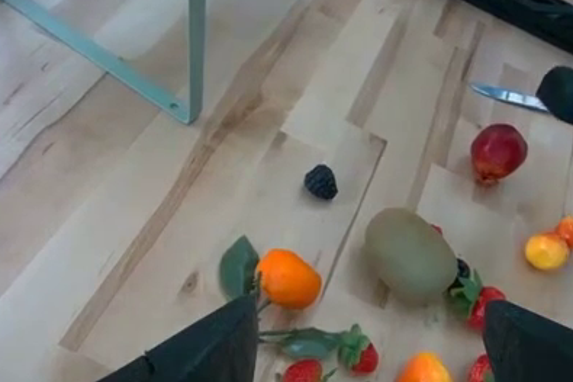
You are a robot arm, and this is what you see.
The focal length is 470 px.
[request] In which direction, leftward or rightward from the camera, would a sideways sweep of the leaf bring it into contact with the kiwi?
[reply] Rightward
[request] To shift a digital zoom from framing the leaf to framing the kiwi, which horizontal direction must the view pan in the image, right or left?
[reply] Right
